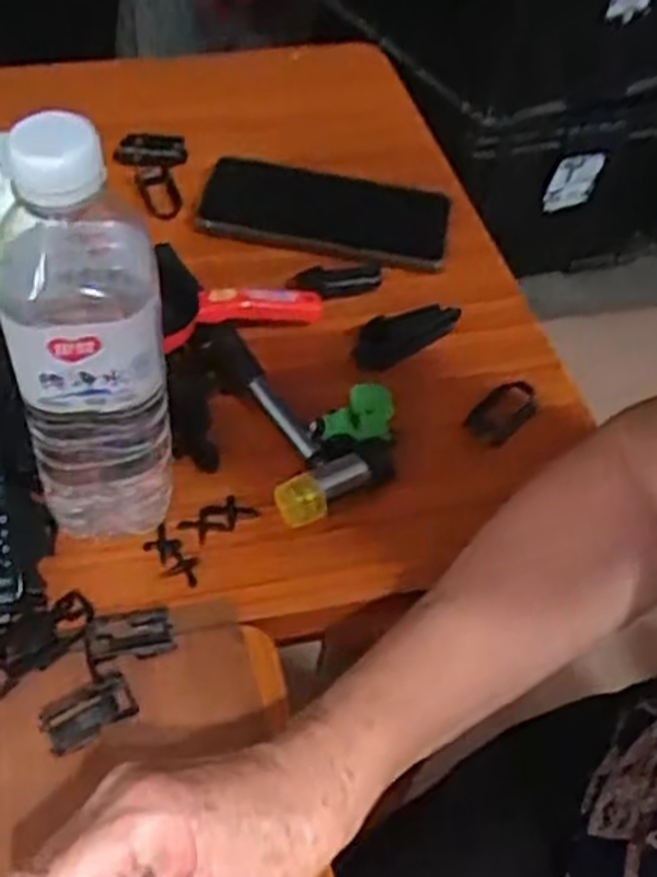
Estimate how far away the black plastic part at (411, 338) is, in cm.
55.2
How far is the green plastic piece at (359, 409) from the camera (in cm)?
49.3
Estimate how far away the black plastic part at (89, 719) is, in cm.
40.3
